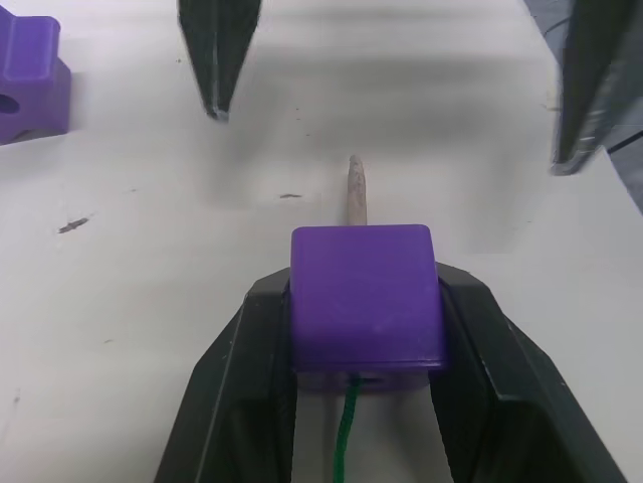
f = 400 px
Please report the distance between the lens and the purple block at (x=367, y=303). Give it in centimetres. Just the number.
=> 7.4
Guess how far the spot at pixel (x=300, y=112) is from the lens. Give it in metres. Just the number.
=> 0.134
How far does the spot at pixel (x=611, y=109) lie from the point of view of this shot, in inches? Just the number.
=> 2.8
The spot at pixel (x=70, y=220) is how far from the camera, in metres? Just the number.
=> 0.116
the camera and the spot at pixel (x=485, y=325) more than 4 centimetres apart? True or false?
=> true
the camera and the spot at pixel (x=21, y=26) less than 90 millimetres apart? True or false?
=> false
